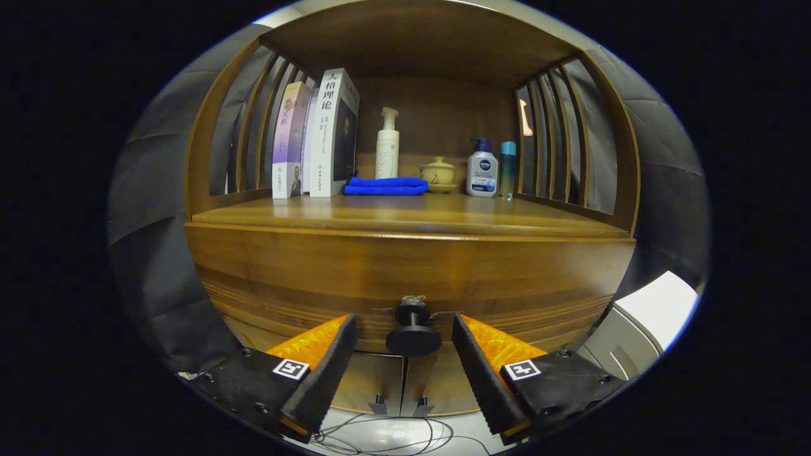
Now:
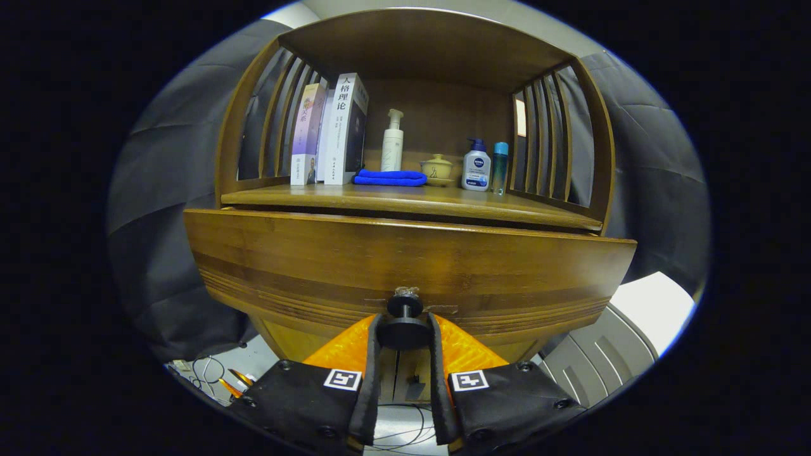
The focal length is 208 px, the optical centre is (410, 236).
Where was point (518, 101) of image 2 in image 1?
[522, 97]
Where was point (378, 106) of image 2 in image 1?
[370, 104]
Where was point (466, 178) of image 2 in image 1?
[472, 183]
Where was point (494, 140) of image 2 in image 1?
[500, 140]
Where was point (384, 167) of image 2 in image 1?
[379, 173]
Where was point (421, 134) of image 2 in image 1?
[419, 134]
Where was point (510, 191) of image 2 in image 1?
[518, 195]
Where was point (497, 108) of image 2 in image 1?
[500, 105]
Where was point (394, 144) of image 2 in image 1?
[389, 146]
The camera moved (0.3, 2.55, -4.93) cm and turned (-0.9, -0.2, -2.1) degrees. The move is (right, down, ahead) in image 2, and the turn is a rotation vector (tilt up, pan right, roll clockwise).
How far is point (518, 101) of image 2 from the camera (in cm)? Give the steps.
Same point in image 1: (522, 97)
Lens distortion: too large to triangulate
Estimated depth: about 38.4 cm
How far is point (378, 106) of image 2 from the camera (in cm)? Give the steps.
Same point in image 1: (370, 104)
Lens distortion: too large to triangulate
Estimated depth: about 44.9 cm
